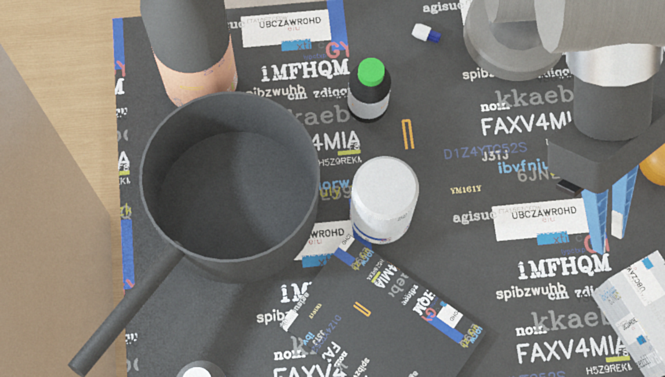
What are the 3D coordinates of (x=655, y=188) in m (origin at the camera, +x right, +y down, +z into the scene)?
(0.395, 0.000, 1.296)

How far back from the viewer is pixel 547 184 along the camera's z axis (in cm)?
129.6

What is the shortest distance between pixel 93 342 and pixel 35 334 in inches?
16.08

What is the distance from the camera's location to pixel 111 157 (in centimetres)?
220.6

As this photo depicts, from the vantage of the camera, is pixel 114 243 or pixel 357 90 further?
pixel 114 243

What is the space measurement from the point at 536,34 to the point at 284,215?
1.228 feet

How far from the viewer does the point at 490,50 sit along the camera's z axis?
131.2 cm

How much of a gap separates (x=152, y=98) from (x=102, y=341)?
357 millimetres

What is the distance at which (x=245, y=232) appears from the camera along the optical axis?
1.267 m

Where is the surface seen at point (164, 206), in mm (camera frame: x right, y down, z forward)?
(-202, 21, 1275)

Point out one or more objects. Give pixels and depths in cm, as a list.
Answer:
- pot (220, 199): 127.9 cm
- plug (426, 33): 134.4 cm

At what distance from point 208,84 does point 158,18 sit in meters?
0.141

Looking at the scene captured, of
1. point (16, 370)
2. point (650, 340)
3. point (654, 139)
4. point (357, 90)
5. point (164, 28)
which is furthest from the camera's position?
point (16, 370)

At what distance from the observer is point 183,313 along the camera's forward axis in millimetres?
1239

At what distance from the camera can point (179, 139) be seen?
4.130 feet

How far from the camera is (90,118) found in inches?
87.89

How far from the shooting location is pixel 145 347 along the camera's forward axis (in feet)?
4.022

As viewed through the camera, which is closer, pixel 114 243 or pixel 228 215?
pixel 228 215
